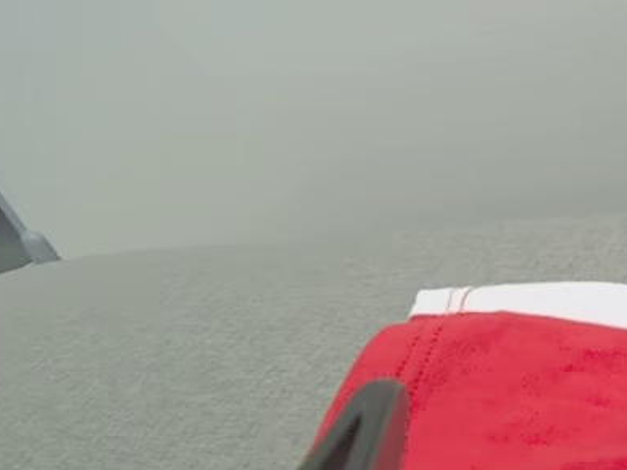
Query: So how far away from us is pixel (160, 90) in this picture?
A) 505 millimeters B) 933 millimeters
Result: B) 933 millimeters
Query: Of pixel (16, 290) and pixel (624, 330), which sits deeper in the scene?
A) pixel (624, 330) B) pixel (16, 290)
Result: B) pixel (16, 290)
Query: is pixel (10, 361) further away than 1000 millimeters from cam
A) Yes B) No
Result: B) No
